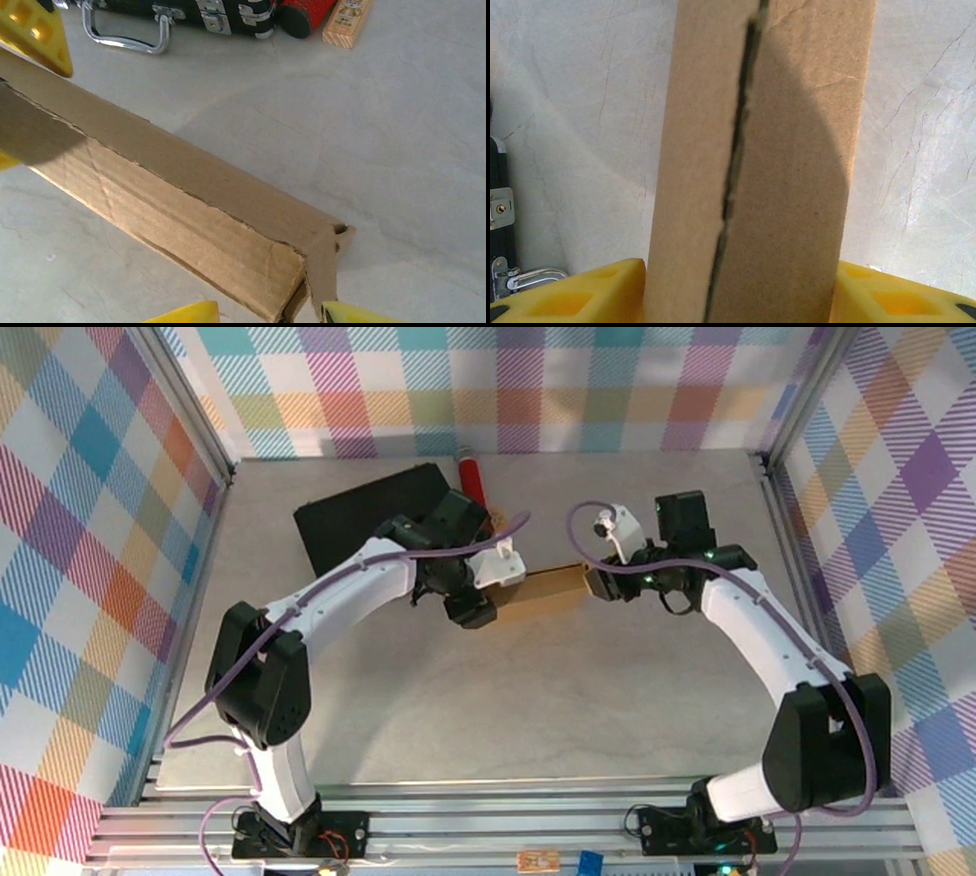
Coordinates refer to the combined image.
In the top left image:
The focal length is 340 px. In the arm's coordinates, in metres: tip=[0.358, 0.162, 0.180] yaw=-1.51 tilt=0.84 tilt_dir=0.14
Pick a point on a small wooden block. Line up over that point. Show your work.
Small wooden block: pixel (348, 15)
Going straight down, the gripper lands at: (277, 321)
Gap right in the picture ≈ 0.063 m
Gap up in the picture ≈ 0.268 m
Picture right, in the arm's axes = (cos(yaw), sin(yaw)) = (cos(-1.51), sin(-1.51)) = (0.061, -0.998)
Picture up, in the arm's axes = (-sin(yaw), cos(yaw)) = (0.998, 0.061)
Move = gap right × picture right + gap up × picture up = 0.063 × (0.061, -0.998) + 0.268 × (0.998, 0.061) = (0.271, -0.047) m
New position = tip + move = (0.358, 0.162) + (0.271, -0.047) = (0.629, 0.115) m
Length of the move = √(0.271² + (-0.047)²) = 0.275 m
Lined up before the move (within 0.02 m)? 0.275 ≥ 0.02, so no
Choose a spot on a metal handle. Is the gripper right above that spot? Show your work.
Metal handle: pixel (122, 41)
Going straight down, the gripper lands at: (277, 321)
Gap right in the picture ≈ -0.167 m
Gap up in the picture ≈ 0.275 m
Picture right, in the arm's axes = (cos(yaw), sin(yaw)) = (cos(-1.51), sin(-1.51)) = (0.061, -0.998)
Picture up, in the arm's axes = (-sin(yaw), cos(yaw)) = (0.998, 0.061)
Move = gap right × picture right + gap up × picture up = -0.167 × (0.061, -0.998) + 0.275 × (0.998, 0.061) = (0.264, 0.183) m
New position = tip + move = (0.358, 0.162) + (0.264, 0.183) = (0.622, 0.345) m
Length of the move = √(0.264² + 0.183²) = 0.321 m
Lined up (within 0.02 m)? 0.321 ≥ 0.02, so no
